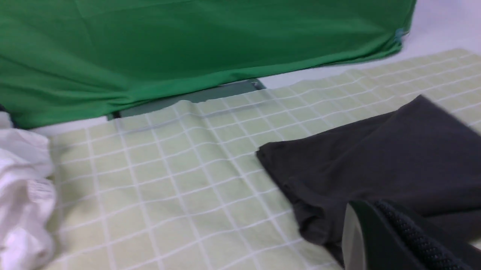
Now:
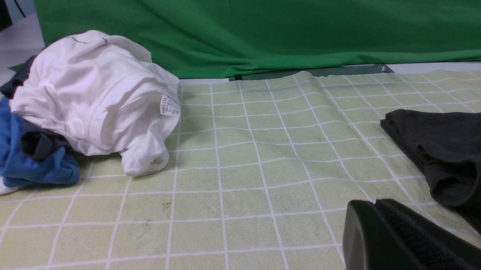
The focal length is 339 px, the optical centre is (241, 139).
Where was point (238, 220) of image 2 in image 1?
out of view
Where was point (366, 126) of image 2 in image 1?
[244, 160]
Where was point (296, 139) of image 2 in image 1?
[182, 188]
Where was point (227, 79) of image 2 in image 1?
[104, 118]
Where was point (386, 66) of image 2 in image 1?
[258, 80]
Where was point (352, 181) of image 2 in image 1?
[235, 230]
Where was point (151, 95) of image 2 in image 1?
[16, 184]
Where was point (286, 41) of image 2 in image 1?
[161, 69]
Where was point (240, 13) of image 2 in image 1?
[106, 50]
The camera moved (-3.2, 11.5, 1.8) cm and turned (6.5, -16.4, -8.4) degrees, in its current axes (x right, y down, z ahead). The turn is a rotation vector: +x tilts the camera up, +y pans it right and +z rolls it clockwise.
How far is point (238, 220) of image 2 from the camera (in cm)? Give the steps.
In image 1: out of view, so can't triangulate
Estimated depth ≈ 31.4 cm
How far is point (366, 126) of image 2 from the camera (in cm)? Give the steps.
In image 1: (244, 160)
Lens distortion: small
Without the rotation = (244, 160) rotated by (-6.5, 16.4, 8.4) degrees = (338, 209)
Disparity in y = 209 - 126 = 83 px
Pixels from centre = 209 - 139 = 70 px
Depth = (focal length × move down - pixels from centre × move ahead) / disparity = (339 × 11.5 - 70 × 1.8) / 83 = (3898.5 - 126) / 83 = 3772.5 / 83 = 45.5 cm
